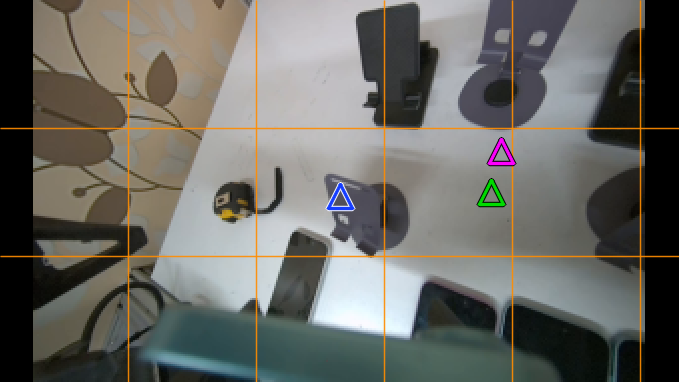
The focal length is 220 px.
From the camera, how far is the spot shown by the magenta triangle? Approx. 0.242 meters.
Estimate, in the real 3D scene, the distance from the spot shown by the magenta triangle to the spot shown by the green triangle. Approx. 0.047 meters.
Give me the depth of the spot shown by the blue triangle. Approx. 0.217 meters.
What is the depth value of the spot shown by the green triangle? Approx. 0.238 meters.
